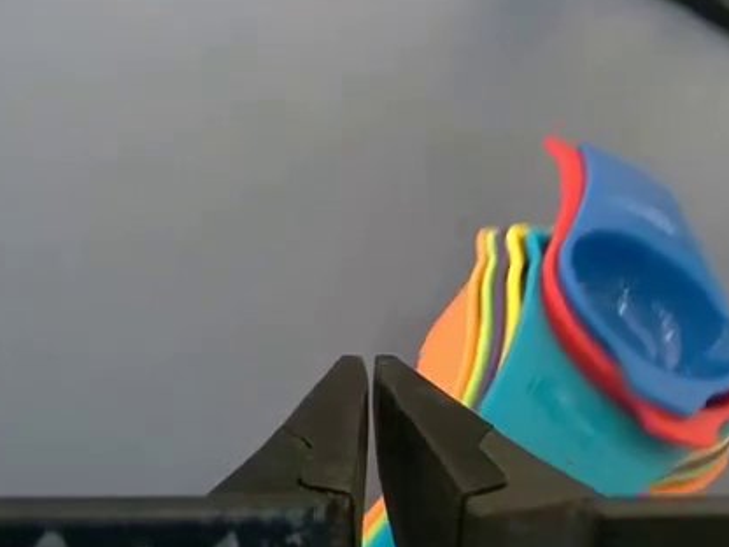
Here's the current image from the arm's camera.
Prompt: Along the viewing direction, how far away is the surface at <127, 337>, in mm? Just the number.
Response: 172

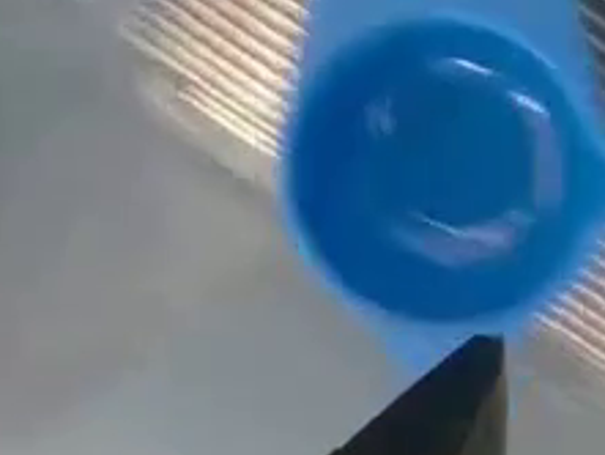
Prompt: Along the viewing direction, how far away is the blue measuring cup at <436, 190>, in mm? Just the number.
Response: 152

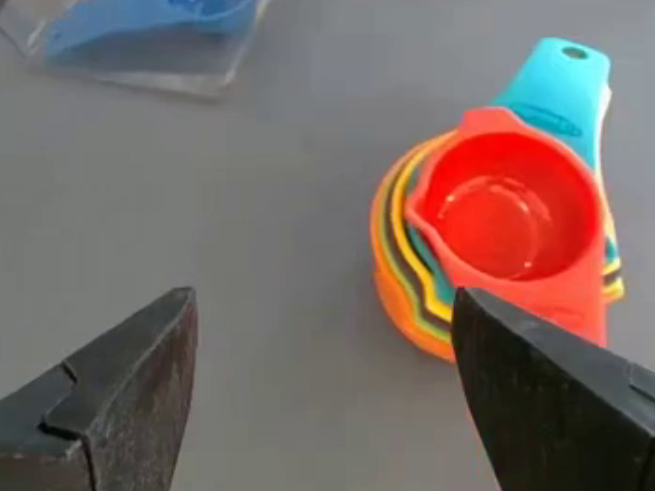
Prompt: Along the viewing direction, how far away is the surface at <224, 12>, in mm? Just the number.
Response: 324

